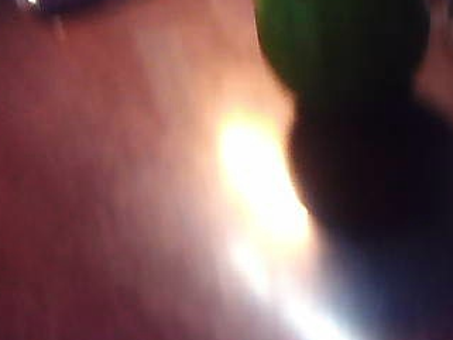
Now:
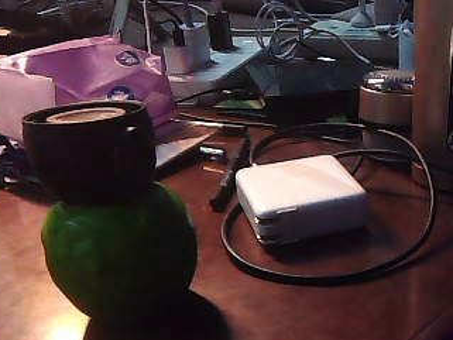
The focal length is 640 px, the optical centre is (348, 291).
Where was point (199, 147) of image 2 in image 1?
out of view
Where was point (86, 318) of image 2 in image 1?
[292, 110]
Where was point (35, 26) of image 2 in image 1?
out of view
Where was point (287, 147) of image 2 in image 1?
out of view
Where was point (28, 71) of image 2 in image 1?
out of view
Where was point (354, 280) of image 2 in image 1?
out of view
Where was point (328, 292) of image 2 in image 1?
out of view
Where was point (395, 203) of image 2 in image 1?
out of view
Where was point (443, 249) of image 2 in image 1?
out of view
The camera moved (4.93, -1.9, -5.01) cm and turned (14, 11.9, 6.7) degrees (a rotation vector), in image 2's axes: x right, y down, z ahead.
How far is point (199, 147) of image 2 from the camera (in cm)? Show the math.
Same point in image 1: out of view, so can't triangulate
Estimated depth ~ 59.4 cm
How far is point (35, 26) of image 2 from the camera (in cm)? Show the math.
Same point in image 1: out of view, so can't triangulate
Estimated depth ~ 93.2 cm
